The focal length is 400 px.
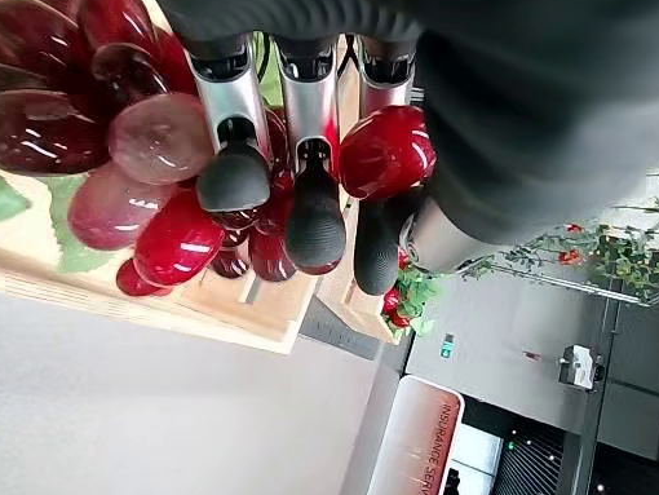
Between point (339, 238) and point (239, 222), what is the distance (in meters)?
0.039

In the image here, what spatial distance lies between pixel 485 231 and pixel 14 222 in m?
0.267

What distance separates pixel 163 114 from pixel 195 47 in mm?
34

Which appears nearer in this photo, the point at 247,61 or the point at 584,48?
the point at 584,48

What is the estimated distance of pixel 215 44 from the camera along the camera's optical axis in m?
0.093

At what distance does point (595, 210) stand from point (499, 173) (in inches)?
0.75

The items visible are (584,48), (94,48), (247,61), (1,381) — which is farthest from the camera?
(1,381)

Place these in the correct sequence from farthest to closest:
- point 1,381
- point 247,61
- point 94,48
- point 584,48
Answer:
point 1,381 > point 94,48 > point 247,61 > point 584,48

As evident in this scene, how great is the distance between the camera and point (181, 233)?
135 millimetres

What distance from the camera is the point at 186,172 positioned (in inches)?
4.88

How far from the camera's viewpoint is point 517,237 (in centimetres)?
7.8

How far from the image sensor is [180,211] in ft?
0.439

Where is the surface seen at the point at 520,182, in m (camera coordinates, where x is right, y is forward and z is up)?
(0.030, 0.063, 0.010)

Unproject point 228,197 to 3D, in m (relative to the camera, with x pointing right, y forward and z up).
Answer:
(-0.025, 0.104, 0.012)

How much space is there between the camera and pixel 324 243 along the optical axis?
0.106 m

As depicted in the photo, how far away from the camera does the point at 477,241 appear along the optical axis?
8.5 centimetres

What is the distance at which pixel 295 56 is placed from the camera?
0.105 meters

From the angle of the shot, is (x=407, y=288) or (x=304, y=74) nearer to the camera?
(x=304, y=74)

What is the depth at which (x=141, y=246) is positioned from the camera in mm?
140

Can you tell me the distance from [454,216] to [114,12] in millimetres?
134

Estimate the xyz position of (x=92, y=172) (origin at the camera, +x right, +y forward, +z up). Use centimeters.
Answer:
(-7.6, 14.1, 2.4)

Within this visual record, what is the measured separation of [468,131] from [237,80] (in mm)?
63

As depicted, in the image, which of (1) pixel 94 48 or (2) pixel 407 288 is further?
(2) pixel 407 288
